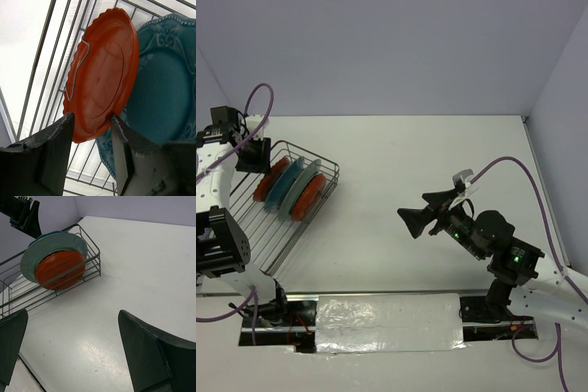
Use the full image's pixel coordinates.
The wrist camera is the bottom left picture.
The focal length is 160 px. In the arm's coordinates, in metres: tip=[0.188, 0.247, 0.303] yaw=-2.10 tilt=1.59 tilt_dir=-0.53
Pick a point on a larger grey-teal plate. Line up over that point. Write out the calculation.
Larger grey-teal plate: pixel (31, 261)
Where the gripper would land: (124, 382)
Gap right in the picture ≈ -0.179 m
Gap up in the picture ≈ 0.282 m
Picture right, in the arm's axes = (cos(yaw), sin(yaw)) = (cos(-2.10), sin(-2.10)) = (-0.505, -0.863)
Picture up, in the arm's axes = (-sin(yaw), cos(yaw)) = (0.863, -0.505)
Move = gap right · picture right + gap up · picture up = -0.179 · (-0.505, -0.863) + 0.282 · (0.863, -0.505) = (0.334, 0.012) m
Goal = tip + move = (0.188, 0.247) + (0.334, 0.012) = (0.522, 0.259) m
Distance to move = √(0.334² + 0.012²) = 0.334 m
Already lined up (within 0.02 m)? 0.334 ≥ 0.02, so no
